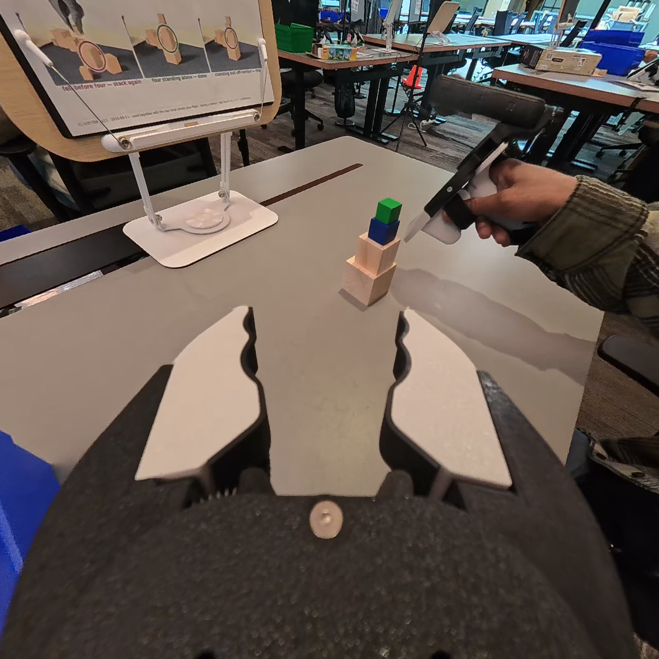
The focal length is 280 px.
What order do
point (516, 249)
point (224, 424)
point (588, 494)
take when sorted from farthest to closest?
1. point (516, 249)
2. point (588, 494)
3. point (224, 424)

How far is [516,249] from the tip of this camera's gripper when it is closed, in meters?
0.53

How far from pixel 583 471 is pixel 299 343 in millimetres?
394

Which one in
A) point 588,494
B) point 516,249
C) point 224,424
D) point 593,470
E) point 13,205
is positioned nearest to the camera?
point 224,424

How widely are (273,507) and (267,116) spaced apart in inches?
21.39

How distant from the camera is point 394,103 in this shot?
3.94 metres

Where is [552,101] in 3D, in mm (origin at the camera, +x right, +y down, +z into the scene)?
(1073, -1099, 1331)

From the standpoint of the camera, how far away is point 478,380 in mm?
85

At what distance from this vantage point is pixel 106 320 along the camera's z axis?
0.34m

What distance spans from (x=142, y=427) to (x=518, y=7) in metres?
8.25

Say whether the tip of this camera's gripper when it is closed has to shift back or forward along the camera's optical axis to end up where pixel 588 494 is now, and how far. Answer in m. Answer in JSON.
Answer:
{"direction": "forward", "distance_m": 0.168}

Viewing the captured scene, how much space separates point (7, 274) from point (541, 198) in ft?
2.20

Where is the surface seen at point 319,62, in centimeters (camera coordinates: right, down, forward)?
(-6.6, -181.1, 187.4)

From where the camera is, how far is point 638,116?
385.6 cm

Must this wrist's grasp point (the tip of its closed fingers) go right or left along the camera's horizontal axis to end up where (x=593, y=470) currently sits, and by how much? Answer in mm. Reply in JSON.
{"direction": "right", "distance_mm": 328}

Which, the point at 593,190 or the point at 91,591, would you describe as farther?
the point at 593,190

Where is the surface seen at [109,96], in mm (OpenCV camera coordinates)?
(-234, -247, 294)

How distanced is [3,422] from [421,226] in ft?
1.59

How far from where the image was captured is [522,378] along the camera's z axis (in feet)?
1.10

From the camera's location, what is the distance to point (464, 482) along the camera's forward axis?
0.197 ft

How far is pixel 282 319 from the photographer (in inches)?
14.48

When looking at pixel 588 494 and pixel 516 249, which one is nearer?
pixel 588 494

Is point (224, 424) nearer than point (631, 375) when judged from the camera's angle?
Yes

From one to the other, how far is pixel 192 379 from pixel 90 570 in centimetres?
4.5

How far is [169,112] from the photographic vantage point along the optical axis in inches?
13.33

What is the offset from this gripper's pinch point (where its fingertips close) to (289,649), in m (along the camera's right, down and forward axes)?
(-0.004, 0.052, -0.107)

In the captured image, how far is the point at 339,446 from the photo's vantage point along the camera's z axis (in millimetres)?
270
